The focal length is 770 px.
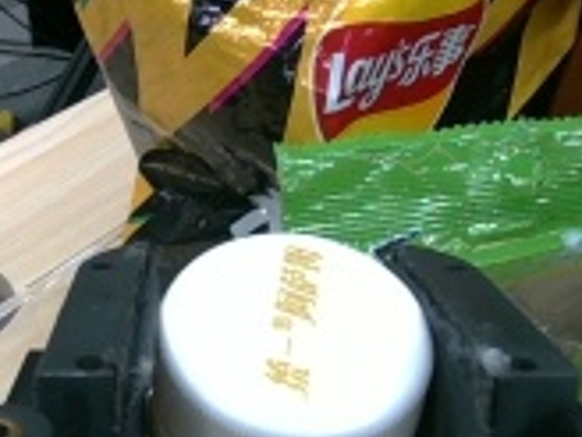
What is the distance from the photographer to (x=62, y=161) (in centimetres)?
41.2

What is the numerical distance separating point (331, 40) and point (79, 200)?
0.238 m

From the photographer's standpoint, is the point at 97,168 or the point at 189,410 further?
the point at 97,168

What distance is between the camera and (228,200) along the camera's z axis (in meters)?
0.224

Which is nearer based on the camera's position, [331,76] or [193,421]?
[193,421]

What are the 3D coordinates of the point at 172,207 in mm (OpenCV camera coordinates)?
(-39, -3, 247)

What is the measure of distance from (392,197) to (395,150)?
0.010 metres

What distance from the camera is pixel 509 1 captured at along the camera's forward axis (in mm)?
220

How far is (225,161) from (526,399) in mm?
147

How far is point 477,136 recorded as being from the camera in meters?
0.182

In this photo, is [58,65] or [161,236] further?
[58,65]

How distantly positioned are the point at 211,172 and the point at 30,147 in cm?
23.2

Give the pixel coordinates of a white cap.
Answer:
[292,342]

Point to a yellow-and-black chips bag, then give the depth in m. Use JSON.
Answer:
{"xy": [310, 23], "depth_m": 0.186}

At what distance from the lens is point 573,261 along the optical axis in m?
0.195

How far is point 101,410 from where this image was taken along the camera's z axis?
0.069 m

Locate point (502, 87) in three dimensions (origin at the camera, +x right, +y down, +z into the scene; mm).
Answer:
(62, -39, 239)

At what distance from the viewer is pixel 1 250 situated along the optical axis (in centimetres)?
35.7

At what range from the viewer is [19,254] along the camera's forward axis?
356 millimetres
